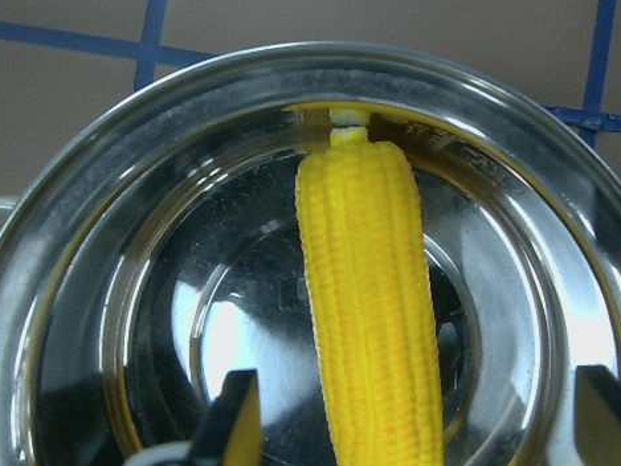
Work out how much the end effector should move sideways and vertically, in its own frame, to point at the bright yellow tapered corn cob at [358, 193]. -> left: 1.6 centimetres; up: 4.1 centimetres
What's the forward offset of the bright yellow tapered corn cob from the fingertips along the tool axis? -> ~7.1 centimetres
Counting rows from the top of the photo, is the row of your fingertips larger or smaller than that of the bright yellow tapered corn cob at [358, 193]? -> larger
